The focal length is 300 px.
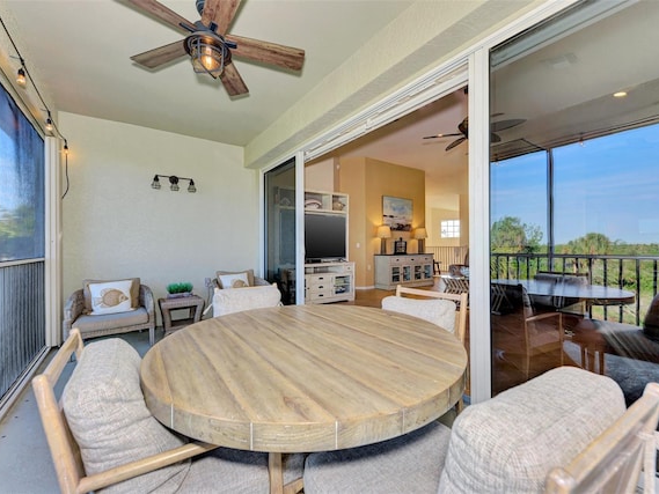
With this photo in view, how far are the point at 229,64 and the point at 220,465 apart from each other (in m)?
2.29

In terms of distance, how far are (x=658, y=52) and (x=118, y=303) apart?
4.82 metres

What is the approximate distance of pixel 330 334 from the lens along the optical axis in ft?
4.52

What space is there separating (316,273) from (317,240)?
67cm

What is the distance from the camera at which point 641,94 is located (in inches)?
68.8

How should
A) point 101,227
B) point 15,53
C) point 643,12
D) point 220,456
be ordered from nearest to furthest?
point 220,456 → point 643,12 → point 15,53 → point 101,227

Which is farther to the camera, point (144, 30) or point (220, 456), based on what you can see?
point (144, 30)

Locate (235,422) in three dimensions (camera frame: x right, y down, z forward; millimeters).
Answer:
(-229, 427, 715)

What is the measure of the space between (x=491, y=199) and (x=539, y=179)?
0.36 meters

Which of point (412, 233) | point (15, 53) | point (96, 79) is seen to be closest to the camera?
point (15, 53)

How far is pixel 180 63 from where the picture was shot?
2.65m

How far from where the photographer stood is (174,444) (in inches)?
35.2

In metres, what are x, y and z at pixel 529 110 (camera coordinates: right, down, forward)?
(1.29, -0.88, 1.95)

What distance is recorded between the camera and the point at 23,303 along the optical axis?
2609 mm

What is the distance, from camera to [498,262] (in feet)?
6.18

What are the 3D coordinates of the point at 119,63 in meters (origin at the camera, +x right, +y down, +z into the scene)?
(-1.92, -1.68, 2.66)

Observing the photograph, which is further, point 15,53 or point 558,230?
point 15,53

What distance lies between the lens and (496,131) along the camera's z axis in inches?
73.5

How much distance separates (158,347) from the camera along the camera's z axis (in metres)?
1.22

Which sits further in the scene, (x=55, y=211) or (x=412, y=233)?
(x=412, y=233)

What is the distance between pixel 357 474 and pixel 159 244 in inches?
171

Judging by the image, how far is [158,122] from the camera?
3950 millimetres

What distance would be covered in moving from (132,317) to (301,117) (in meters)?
2.88
